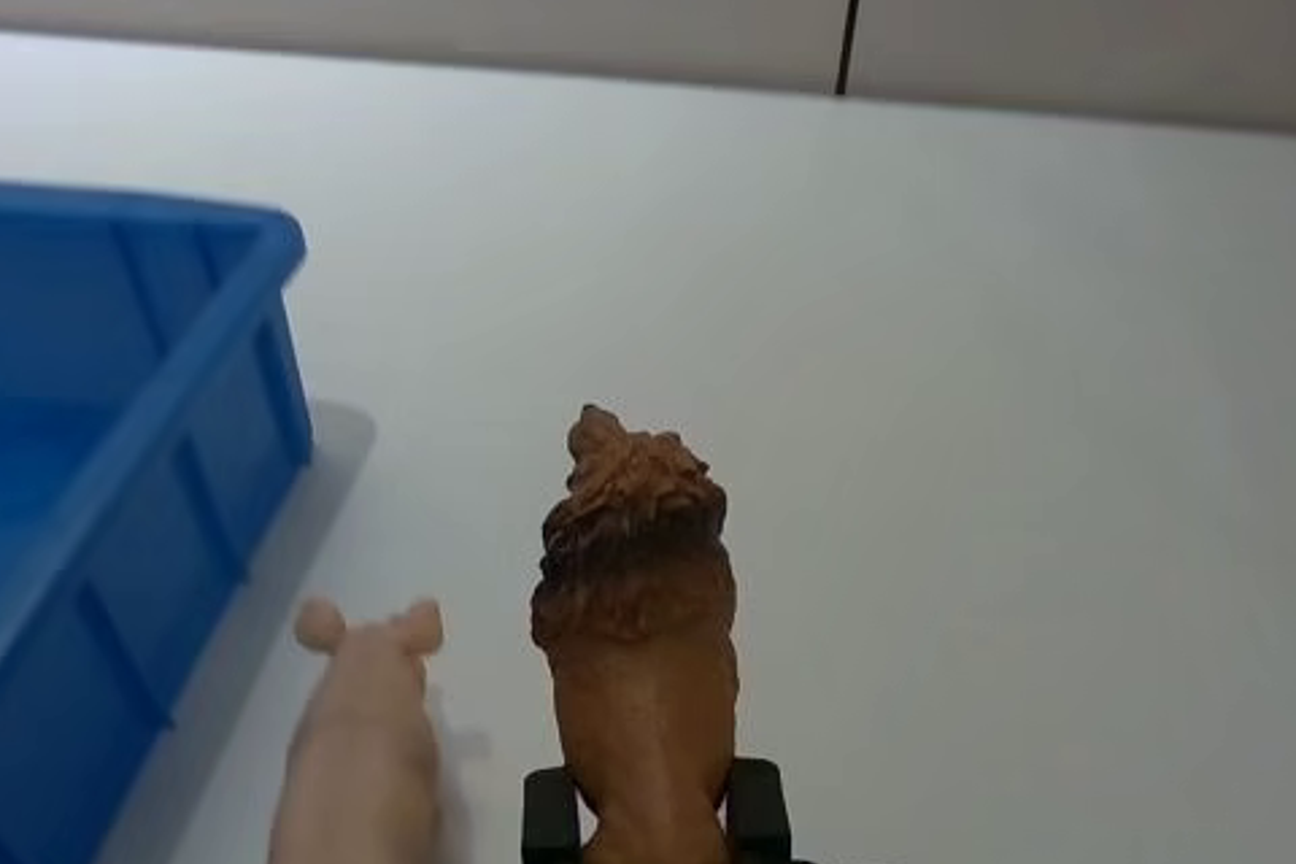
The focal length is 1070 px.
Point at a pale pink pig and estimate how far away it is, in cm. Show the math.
Pixel: (360, 816)
Edges: (274, 826), (434, 849)
Size in pixels = sqrt((434 - 274)^2 + (849 - 826)^2) = 162 px
Actual size: about 2.9 cm
Distance = focal length * actual size / size in pixels = 1070 * 2.9 / 162 = 19.2 cm
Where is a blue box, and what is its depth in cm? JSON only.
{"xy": [36, 411], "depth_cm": 32.6}
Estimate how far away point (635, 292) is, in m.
0.379
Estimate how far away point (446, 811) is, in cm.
23.9
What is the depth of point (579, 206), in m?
0.418
